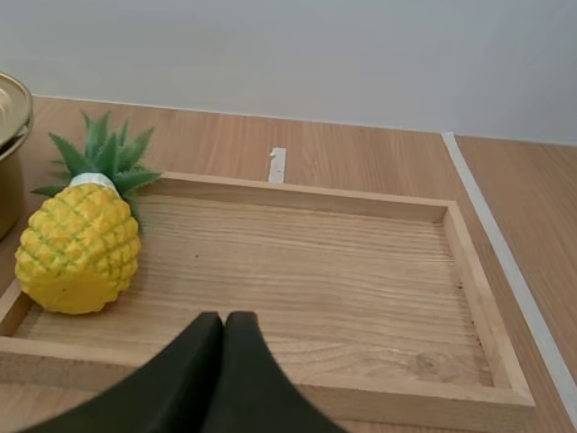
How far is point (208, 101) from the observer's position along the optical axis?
18.60 inches

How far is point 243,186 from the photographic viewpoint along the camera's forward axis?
34.2 centimetres

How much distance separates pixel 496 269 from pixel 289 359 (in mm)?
166

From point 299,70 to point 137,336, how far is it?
0.295m

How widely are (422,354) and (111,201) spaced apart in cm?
18.2

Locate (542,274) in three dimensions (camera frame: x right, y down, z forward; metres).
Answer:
(0.172, 0.039, 0.331)

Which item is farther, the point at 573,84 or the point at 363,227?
the point at 573,84

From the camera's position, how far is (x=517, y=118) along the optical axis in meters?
0.473

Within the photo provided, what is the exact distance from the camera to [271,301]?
0.279 m

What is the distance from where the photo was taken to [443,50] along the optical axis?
43.4cm

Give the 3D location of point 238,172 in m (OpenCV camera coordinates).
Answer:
(-0.041, -0.036, 0.398)

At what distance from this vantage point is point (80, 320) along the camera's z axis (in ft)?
0.840

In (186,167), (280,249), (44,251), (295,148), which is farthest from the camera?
(295,148)

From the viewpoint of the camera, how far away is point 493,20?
41.7cm

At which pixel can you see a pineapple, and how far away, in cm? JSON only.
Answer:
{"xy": [79, 250], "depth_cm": 22.5}

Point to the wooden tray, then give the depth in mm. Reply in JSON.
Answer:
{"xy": [304, 272], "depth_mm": 300}

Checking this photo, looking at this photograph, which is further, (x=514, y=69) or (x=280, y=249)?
(x=514, y=69)

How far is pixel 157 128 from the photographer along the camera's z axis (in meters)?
0.444

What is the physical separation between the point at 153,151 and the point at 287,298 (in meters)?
0.201
